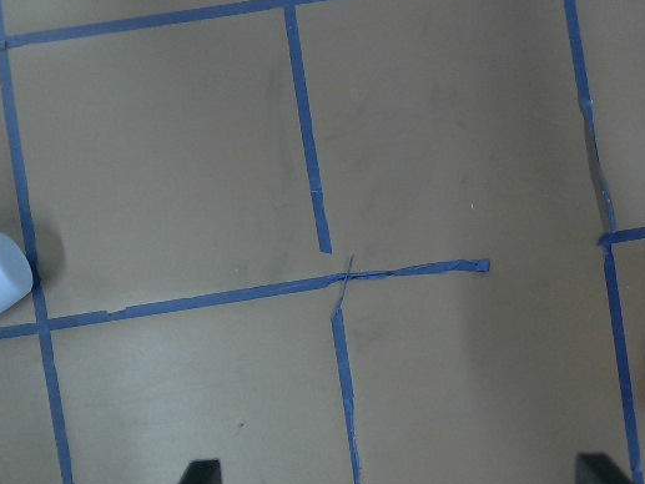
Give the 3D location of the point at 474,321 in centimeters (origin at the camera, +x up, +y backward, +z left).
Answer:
(-6.8, -48.8, -13.0)

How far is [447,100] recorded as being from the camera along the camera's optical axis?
49.1cm

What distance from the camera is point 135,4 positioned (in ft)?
1.635

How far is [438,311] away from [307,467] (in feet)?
0.570

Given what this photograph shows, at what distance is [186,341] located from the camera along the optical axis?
493 millimetres

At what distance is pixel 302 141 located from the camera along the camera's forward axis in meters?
0.494

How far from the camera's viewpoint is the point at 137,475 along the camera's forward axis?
0.493 metres

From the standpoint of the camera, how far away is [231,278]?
1.619 feet

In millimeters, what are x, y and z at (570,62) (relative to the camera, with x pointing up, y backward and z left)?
(153, -490, -212)

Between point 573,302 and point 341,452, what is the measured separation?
237mm

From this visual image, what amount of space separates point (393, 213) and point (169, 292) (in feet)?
0.659

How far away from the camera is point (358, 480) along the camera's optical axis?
489mm

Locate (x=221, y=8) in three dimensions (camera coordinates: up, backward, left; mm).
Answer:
(196, -497, 84)

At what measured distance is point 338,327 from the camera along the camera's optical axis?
0.491 m

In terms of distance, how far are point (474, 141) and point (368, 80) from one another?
10.4 centimetres

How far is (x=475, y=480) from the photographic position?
19.15 inches

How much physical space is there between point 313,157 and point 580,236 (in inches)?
9.37

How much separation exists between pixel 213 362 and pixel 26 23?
0.324 meters
